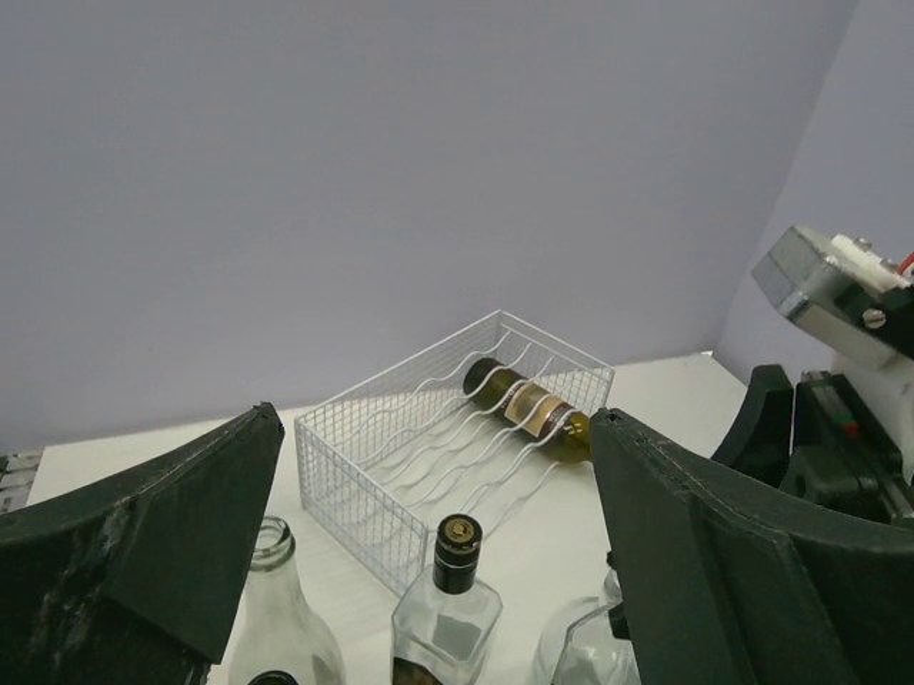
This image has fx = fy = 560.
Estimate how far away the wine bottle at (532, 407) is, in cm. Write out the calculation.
True size ≈ 6.1 cm
Edges: (521, 425), (545, 390)
Size in pixels = √((545 - 521)² + (425 - 390)²) = 42 px
Depth = focal length × true size / size in pixels = 560 × 6.1 / 42 = 81.3 cm
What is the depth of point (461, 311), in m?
0.851
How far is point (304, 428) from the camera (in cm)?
60.6
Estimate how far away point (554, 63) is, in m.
0.686
